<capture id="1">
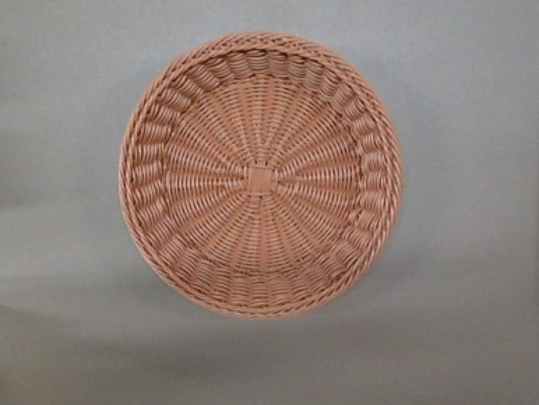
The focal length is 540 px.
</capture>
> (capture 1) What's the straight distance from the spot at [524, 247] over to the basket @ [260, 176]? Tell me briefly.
The spot at [524, 247] and the basket @ [260, 176] are 316 mm apart.
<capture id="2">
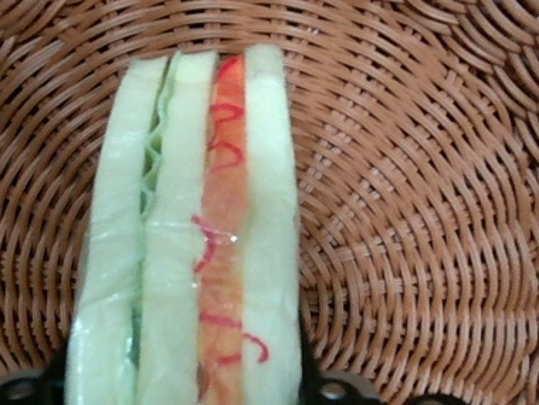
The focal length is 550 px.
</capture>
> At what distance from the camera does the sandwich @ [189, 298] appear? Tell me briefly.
Relative to the camera, the sandwich @ [189, 298] sits at a depth of 117 mm.
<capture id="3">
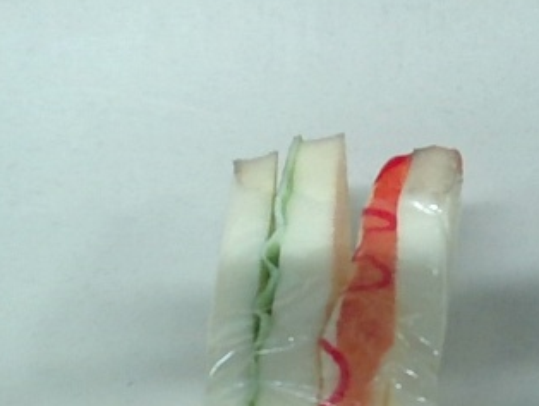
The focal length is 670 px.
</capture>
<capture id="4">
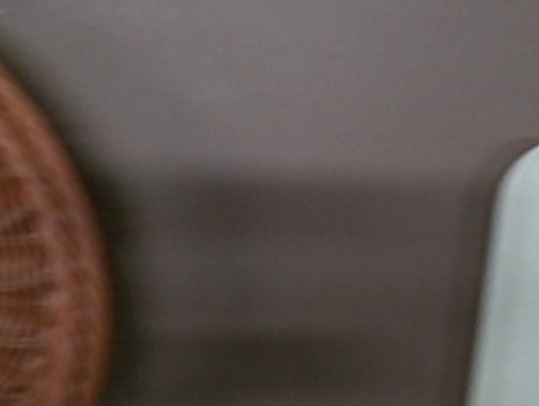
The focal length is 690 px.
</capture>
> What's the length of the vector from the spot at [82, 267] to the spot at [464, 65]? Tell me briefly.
A string stretched from the spot at [82, 267] to the spot at [464, 65] would measure 201 mm.
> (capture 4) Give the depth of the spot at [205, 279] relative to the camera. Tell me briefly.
Looking through the camera, the spot at [205, 279] is about 352 mm away.
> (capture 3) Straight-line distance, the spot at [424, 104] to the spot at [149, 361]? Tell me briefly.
The spot at [424, 104] and the spot at [149, 361] are 129 mm apart.
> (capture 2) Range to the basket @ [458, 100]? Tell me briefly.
The basket @ [458, 100] lies at roughly 181 mm from the camera.
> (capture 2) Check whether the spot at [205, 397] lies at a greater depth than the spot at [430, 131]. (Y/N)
N
